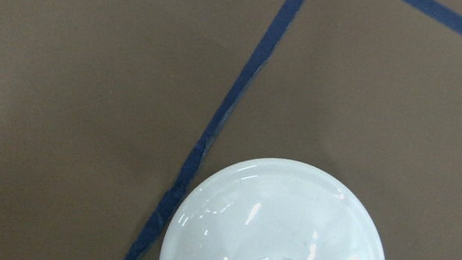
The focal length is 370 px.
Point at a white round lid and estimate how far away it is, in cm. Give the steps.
Location: (277, 212)
Opposite edges: (169, 225), (373, 225)
Apparent size = 373 − 169 = 204 px
Real size ≈ 10.5 cm
Depth = focal length × real size / apparent size = 370 × 10.5 / 204 = 19.0 cm
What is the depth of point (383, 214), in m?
0.200
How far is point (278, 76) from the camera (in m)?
0.208
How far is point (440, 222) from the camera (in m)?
0.200
